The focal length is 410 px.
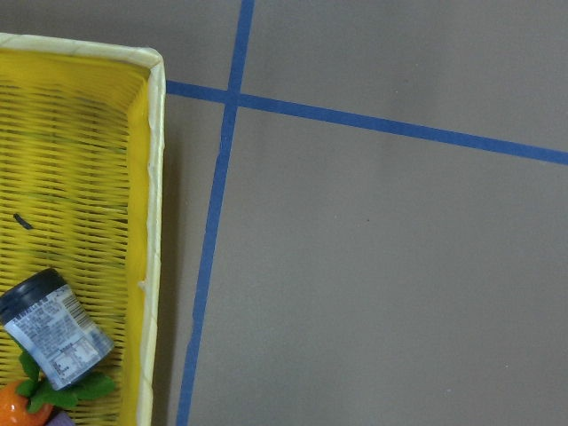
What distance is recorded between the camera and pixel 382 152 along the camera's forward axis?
33.4 centimetres

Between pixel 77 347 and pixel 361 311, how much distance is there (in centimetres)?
22.1

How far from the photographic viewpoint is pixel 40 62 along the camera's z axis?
256 millimetres

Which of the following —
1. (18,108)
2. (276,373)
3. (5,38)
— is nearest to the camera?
(5,38)

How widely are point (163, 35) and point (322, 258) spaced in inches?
8.52

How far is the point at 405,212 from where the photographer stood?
34.1cm

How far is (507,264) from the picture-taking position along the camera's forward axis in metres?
0.35

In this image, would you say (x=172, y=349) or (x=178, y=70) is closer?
(x=178, y=70)

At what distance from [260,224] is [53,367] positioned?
17.9cm

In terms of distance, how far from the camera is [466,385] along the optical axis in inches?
14.27

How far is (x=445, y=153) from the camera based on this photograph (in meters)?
0.34

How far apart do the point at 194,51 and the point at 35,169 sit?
0.15 metres

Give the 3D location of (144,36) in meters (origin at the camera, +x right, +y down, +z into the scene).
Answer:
(-0.107, -0.134, 0.313)

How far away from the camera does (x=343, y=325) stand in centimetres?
35.0

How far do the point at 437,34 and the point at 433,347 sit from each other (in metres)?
0.26

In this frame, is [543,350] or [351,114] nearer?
[351,114]

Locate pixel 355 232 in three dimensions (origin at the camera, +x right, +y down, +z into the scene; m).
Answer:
(0.059, 0.017, 0.341)

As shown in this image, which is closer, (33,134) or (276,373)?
(33,134)

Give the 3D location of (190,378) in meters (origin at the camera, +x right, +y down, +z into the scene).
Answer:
(-0.079, 0.142, 0.347)

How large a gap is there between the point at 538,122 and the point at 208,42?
27.6 cm

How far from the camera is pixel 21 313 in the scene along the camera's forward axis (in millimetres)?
280

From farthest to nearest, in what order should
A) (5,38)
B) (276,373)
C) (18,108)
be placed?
(276,373), (18,108), (5,38)

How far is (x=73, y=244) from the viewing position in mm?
320
